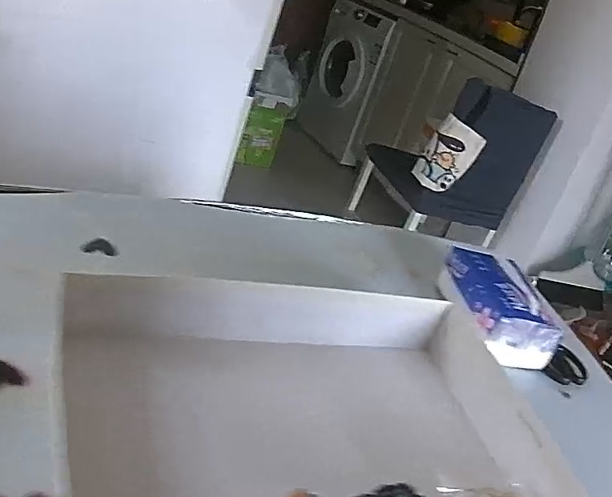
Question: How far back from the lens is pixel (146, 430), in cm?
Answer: 33.0 centimeters

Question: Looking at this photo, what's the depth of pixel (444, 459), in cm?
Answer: 39.8 centimeters

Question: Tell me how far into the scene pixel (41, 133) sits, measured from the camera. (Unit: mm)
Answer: 1246 millimeters

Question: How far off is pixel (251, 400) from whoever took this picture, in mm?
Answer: 381 millimeters

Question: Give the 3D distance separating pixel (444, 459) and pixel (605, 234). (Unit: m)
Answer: 1.812 meters

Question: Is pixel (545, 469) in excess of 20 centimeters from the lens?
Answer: Yes

